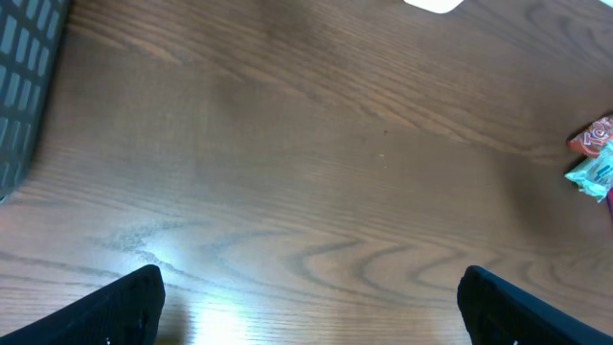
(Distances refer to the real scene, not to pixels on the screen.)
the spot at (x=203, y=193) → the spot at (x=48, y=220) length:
16.3 cm
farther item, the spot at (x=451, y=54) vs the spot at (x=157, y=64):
the spot at (x=451, y=54)
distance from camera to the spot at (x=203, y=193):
38.4 cm
